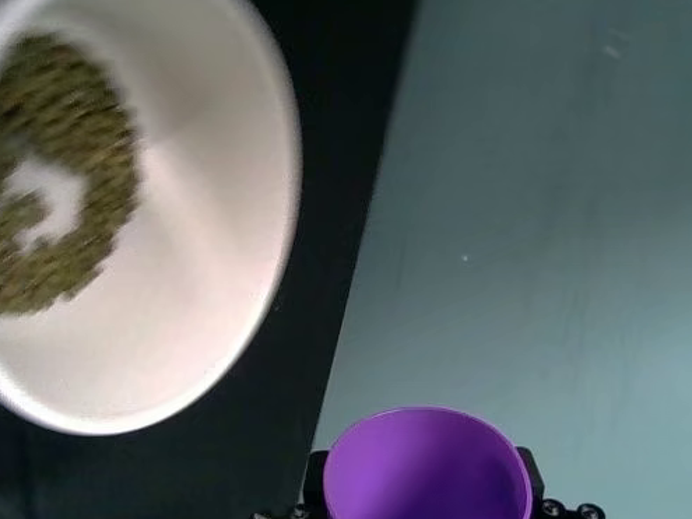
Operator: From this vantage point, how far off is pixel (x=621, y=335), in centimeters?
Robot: Roughly 68 centimeters
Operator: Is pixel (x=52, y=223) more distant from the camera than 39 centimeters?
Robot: Nope
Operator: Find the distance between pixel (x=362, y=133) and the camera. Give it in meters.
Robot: Roughly 0.45 meters
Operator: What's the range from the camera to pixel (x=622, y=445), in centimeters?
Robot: Roughly 66 centimeters
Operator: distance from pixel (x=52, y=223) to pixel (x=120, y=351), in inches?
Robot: Roughly 2 inches
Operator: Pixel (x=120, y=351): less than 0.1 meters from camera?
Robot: Nope
